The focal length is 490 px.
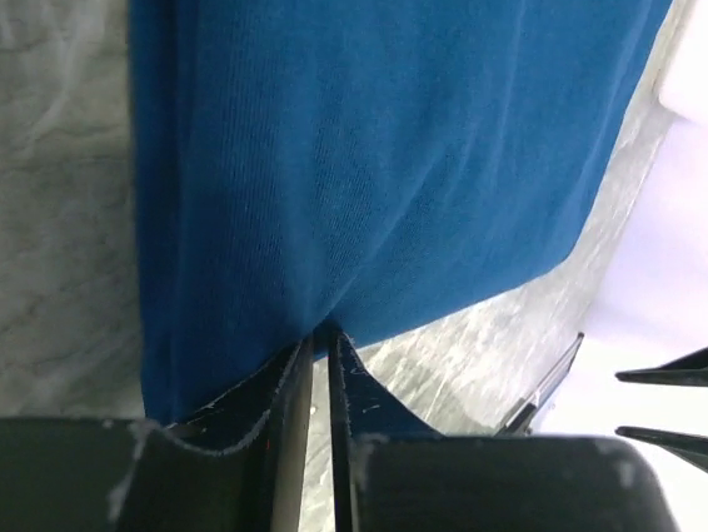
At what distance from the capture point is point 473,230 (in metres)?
0.18

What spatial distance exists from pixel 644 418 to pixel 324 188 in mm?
812

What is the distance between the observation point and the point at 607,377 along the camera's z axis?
0.77 metres

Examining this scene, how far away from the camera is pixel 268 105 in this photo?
9.6 centimetres

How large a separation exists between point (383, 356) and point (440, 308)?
46mm

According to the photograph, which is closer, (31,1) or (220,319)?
(31,1)

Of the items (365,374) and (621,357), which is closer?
(365,374)

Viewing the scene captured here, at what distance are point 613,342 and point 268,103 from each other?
0.78m

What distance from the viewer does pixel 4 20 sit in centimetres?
7.3

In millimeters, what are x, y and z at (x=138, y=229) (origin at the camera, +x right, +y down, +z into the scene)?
(-46, -8, 103)

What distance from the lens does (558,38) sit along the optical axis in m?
0.17

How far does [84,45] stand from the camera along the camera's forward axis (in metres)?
0.08

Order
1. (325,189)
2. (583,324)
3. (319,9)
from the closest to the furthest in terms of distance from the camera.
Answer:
1. (319,9)
2. (325,189)
3. (583,324)

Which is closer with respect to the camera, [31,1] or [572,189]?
[31,1]

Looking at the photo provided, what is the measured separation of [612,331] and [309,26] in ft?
2.52

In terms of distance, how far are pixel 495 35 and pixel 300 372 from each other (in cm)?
10.7

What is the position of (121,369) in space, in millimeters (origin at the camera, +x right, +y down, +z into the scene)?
(-56, 25, 116)

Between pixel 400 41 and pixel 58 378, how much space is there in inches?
4.27

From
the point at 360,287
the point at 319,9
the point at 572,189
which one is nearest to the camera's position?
the point at 319,9

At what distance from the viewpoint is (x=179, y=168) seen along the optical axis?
0.10m

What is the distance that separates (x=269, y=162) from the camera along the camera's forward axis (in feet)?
0.33

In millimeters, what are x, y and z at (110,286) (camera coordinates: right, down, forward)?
(-53, 4, 105)

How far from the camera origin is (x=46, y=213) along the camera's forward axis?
89 millimetres
